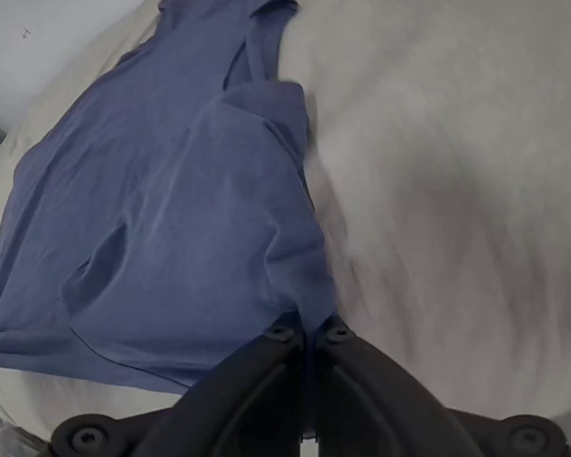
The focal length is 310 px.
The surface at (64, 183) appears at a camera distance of 0.327 m.
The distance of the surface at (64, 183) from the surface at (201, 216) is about 0.282 m.
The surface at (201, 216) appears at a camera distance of 0.173 m.
